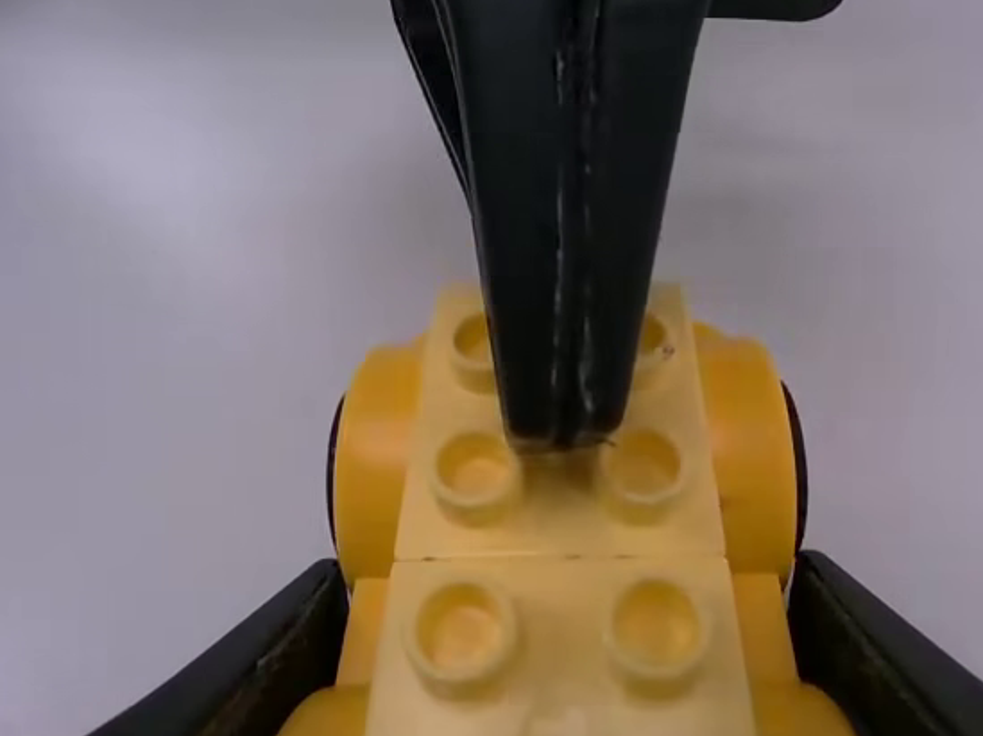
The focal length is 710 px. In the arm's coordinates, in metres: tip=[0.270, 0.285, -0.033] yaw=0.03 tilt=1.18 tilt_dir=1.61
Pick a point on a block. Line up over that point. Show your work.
Block: pixel (512, 659)
Spot straight below the gripper: (573, 598)
Error right in the picture ≈ -0.005 m
Error up in the picture ≈ -0.018 m
Picture right, in the arm's axes = (cos(yaw), sin(yaw)) = (cos(0.03), sin(0.03)) = (1.000, 0.030)
Picture up, in the arm's axes = (-sin(yaw), cos(yaw)) = (-0.030, 1.000)
Move = error right × picture right + error up × picture up = -0.005 × (1.000, 0.030) + (-0.018) × (-0.030, 1.000) = (-0.004, -0.018) m
Target = tip + move = (0.270, 0.285) + (-0.004, -0.018) = (0.266, 0.267) m
Length of the move = √((-0.004)² + (-0.018)²) = 0.018 m
Lined up already (within 0.02 m)? 0.018 < 0.02, so yes
